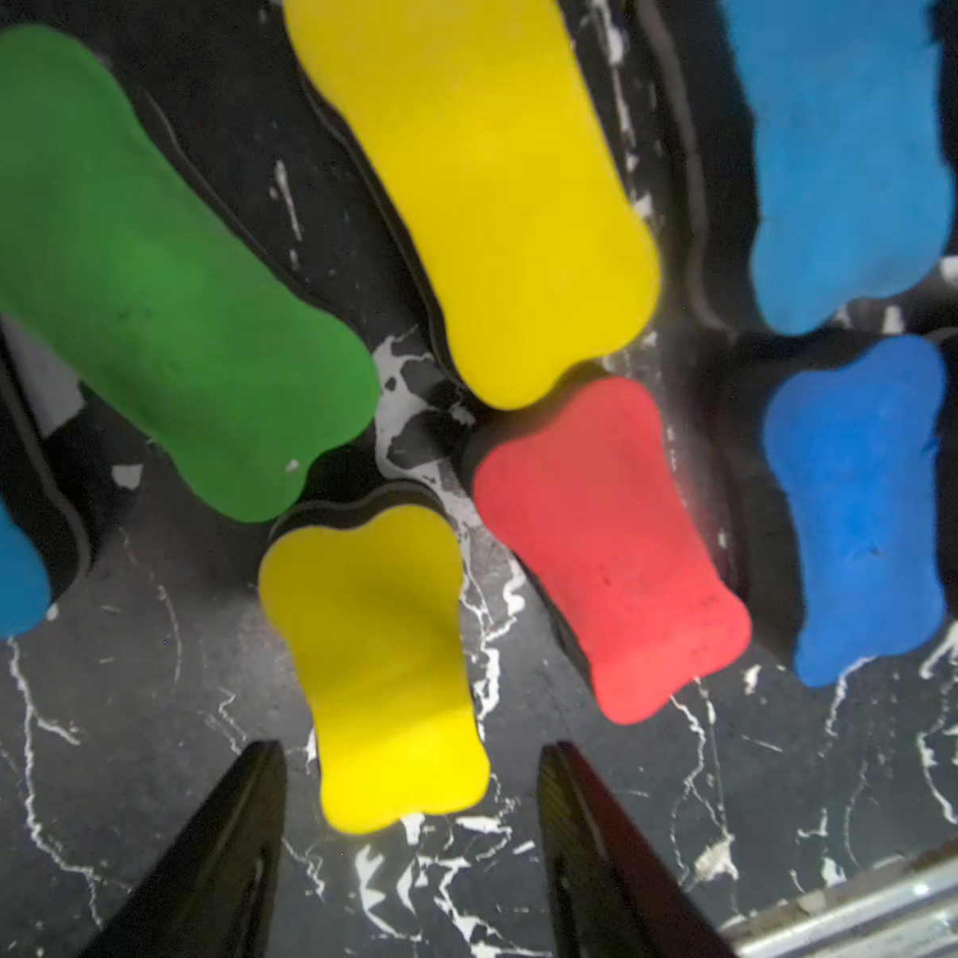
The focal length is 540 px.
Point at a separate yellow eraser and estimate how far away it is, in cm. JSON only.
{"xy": [451, 81], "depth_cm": 8.0}
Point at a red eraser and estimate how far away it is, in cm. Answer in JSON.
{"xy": [573, 490], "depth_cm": 10.0}
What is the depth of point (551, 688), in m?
0.14
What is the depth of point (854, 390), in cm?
10.0
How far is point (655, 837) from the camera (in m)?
0.16
